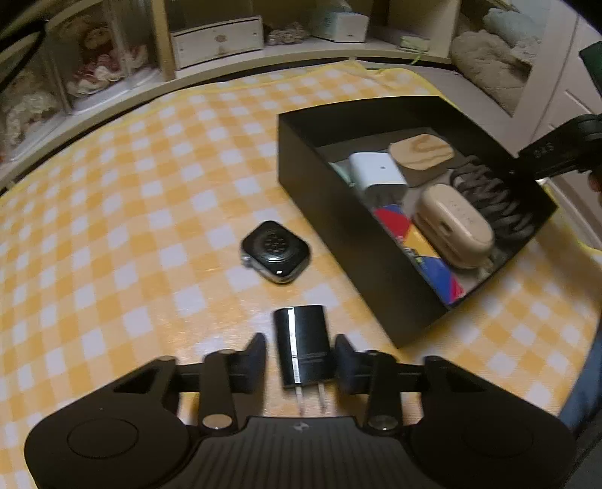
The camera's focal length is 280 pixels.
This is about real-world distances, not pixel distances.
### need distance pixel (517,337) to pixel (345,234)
Approximately 6.4 inches

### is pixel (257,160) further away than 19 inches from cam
Nope

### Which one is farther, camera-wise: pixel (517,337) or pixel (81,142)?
Pixel (81,142)

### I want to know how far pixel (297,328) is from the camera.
Approximately 6.0 inches

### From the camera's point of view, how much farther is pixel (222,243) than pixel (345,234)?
Approximately 1.1 inches

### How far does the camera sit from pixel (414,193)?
Approximately 9.6 inches

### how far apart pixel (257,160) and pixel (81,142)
Approximately 9.4 inches

